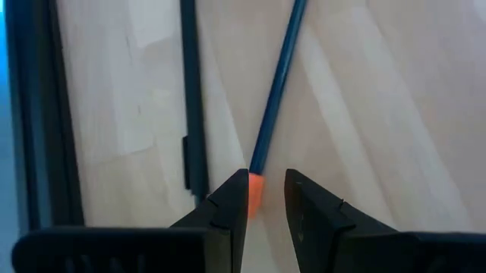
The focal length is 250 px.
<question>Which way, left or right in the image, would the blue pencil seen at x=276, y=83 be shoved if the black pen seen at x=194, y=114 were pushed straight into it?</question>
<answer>right</answer>
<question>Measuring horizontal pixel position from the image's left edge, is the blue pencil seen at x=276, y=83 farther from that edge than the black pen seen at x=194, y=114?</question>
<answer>yes</answer>
